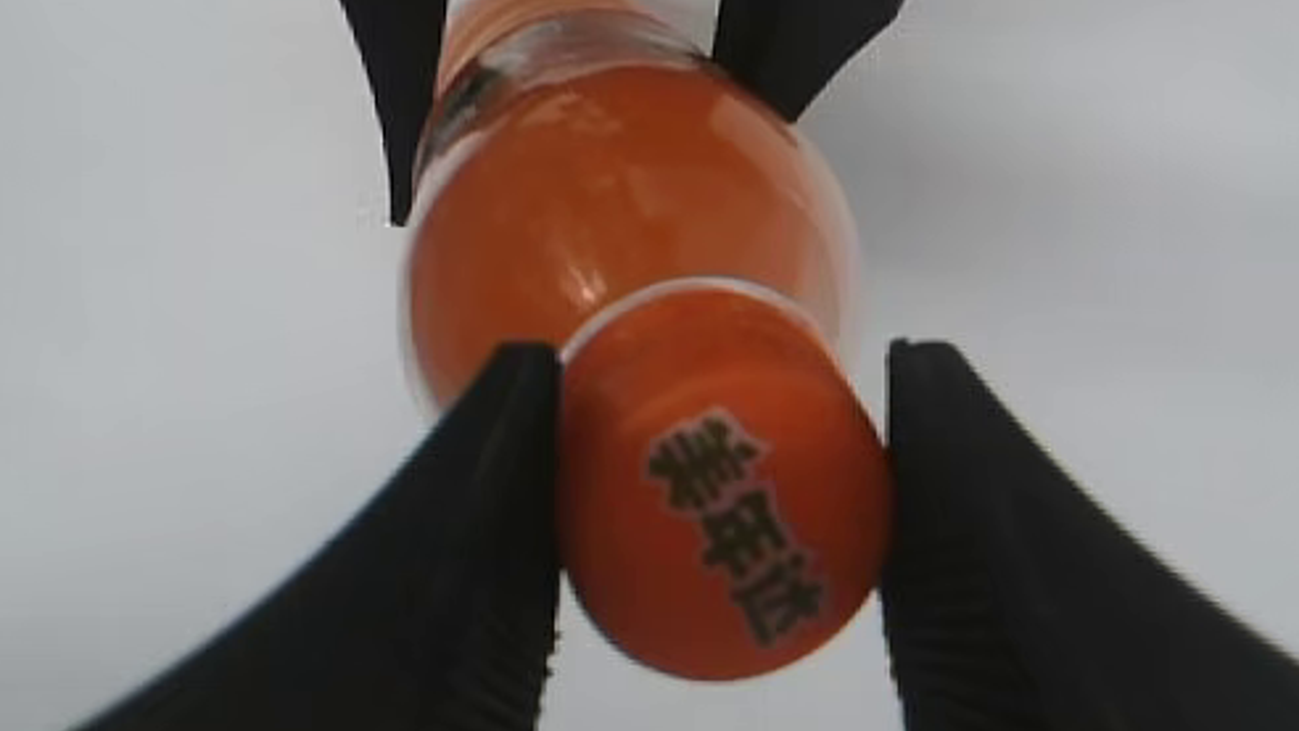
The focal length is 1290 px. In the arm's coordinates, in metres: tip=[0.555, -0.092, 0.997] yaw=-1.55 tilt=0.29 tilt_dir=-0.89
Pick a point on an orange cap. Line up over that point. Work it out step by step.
Orange cap: at (722, 518)
Going straight down, the gripper lands at: (727, 450)
Error right in the picture ≈ -0.003 m
Error up in the picture ≈ -0.001 m
Picture right, in the arm's axes = (cos(yaw), sin(yaw)) = (cos(-1.55), sin(-1.55)) = (0.021, -1.000)
Picture up, in the arm's axes = (-sin(yaw), cos(yaw)) = (1.000, 0.021)
Move = error right * picture right + error up * picture up = -0.003 * (0.021, -1.000) + (-0.001) * (1.000, 0.021) = (-0.001, 0.003) m
New position = tip + move = (0.555, -0.092) + (-0.001, 0.003) = (0.554, -0.089) m
Distance to move = sqrt((-0.001)^2 + 0.003^2) = 0.003 m
Lined up before the move (within 0.02 m)? 0.003 < 0.02, so yes
